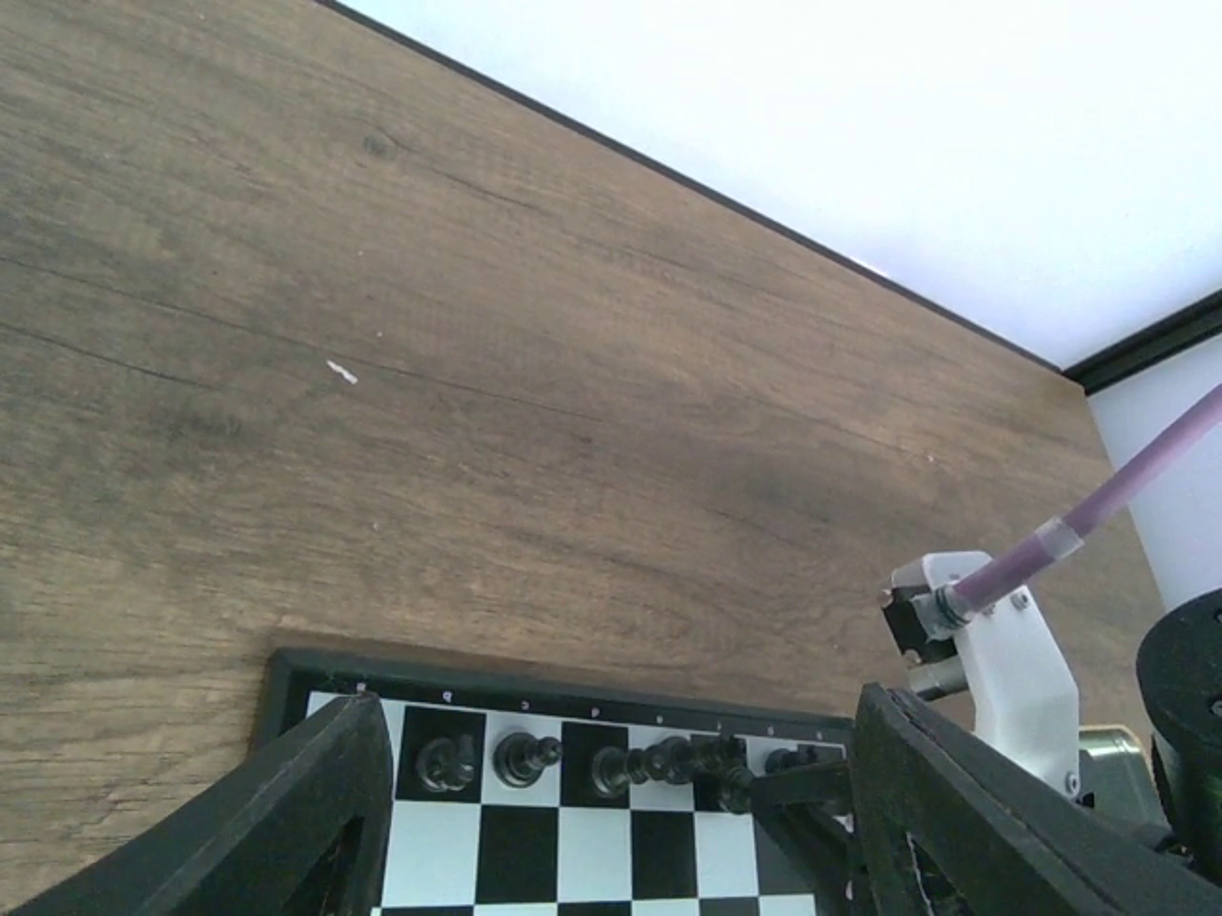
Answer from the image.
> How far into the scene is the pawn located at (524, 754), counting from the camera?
0.272 metres.
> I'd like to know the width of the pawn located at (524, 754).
0.019 metres.
